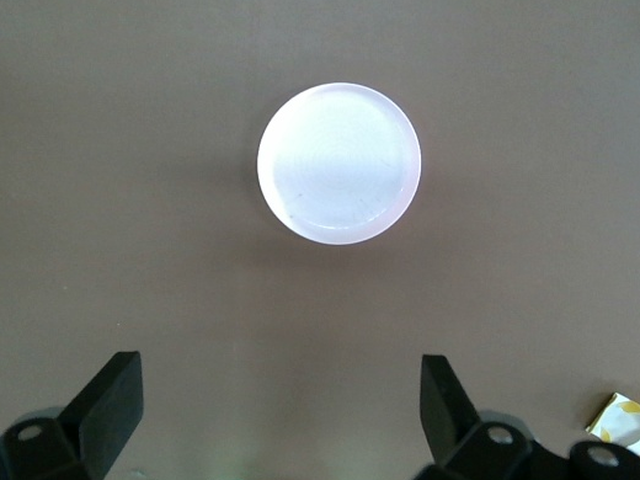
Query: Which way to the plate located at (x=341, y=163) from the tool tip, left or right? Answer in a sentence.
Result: The plate located at (x=341, y=163) is positioned to the gripper's right.
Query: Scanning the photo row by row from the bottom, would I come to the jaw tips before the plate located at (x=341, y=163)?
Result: Yes.
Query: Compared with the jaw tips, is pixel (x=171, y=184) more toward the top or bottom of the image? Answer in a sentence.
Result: Pixel (x=171, y=184) is closer to the top edge than the jaw tips.
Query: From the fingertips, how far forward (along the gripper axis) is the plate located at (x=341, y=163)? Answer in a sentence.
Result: In the pointing direction, the distance still to close between the jaws and the plate located at (x=341, y=163) is 39.8 cm.
